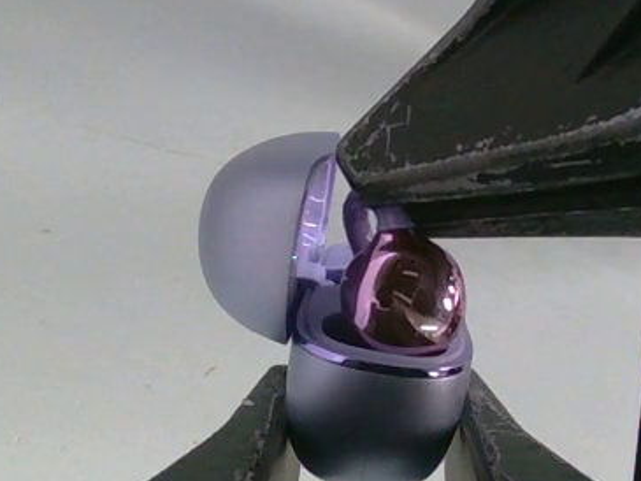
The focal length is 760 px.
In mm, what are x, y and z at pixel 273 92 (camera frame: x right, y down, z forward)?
(-27, -89, 468)

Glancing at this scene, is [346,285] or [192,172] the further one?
[192,172]

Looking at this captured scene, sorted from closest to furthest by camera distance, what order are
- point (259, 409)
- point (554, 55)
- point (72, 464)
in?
point (554, 55)
point (259, 409)
point (72, 464)

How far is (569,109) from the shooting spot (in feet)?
0.282

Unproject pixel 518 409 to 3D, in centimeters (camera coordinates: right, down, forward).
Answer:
(11.1, 9.5, 41.0)

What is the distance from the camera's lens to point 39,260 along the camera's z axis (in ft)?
1.253

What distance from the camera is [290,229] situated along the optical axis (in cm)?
10.5

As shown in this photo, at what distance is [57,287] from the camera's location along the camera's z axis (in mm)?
378

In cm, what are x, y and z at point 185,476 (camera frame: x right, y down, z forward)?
(-1.6, 2.8, 8.8)

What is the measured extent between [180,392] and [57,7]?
0.239m

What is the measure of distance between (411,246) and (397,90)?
0.023 meters

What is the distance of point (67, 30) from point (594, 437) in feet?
1.243

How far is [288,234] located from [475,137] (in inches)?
1.12

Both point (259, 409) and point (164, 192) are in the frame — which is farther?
point (164, 192)

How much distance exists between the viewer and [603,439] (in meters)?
0.413

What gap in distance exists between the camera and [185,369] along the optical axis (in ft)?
1.227

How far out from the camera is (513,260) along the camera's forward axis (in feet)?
1.499

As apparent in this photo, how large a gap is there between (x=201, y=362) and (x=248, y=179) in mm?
281

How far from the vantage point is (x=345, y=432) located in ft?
0.347

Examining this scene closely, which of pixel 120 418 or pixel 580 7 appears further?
pixel 120 418

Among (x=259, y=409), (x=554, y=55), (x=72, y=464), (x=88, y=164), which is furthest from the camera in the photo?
(x=88, y=164)

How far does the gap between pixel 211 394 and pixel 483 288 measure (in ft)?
0.564

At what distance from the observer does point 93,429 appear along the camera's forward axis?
0.350 meters
